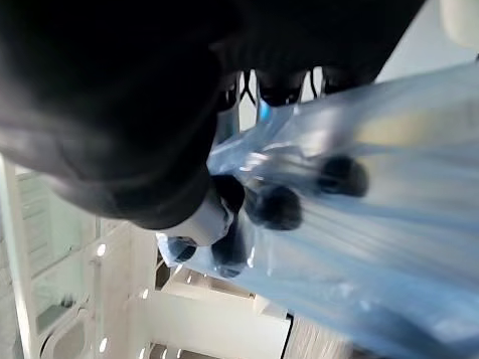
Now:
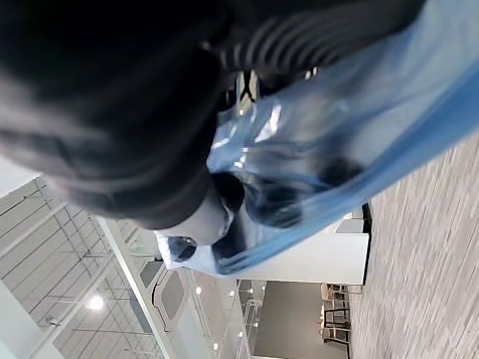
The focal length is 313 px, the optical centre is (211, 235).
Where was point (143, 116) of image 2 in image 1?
on the gripper
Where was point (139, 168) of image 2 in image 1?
on the gripper
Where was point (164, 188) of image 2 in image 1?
on the gripper
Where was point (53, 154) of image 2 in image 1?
on the gripper
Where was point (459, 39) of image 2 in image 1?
moved
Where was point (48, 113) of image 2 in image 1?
on the gripper
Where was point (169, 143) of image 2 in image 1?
on the gripper
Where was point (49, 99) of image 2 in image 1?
on the gripper
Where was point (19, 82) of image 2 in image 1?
on the gripper
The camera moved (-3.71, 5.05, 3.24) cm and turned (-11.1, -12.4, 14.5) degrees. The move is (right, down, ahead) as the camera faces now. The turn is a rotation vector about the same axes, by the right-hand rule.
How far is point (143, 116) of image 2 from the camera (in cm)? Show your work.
Same point in image 1: it moves with the camera, so can't triangulate
Depth ≈ 4.7 cm
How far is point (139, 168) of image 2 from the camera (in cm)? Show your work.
Same point in image 1: it moves with the camera, so can't triangulate
Depth ≈ 5.5 cm
